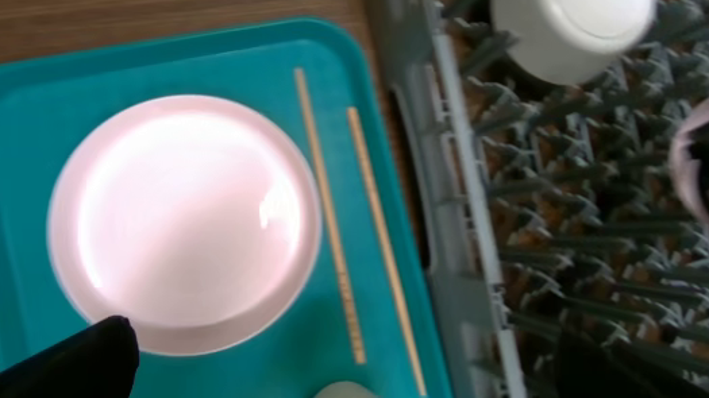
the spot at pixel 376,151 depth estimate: 35.4 cm
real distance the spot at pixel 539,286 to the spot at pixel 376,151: 17.2 cm
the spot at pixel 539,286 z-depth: 36.0 cm
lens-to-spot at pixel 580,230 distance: 38.6 cm
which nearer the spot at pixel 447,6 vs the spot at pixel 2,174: The spot at pixel 2,174
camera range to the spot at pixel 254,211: 33.7 cm
